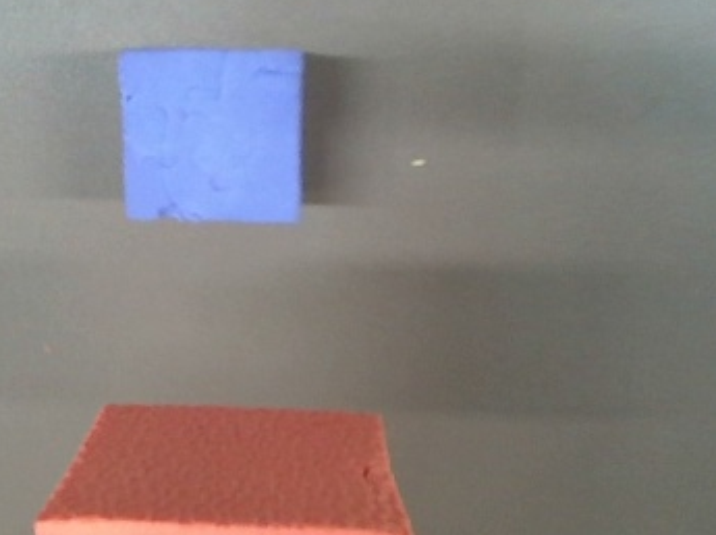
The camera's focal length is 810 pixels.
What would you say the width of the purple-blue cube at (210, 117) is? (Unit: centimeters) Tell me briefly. The real width of the purple-blue cube at (210, 117) is roughly 5.9 centimeters.
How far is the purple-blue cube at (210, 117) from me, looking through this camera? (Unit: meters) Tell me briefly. The depth of the purple-blue cube at (210, 117) is 0.268 meters.
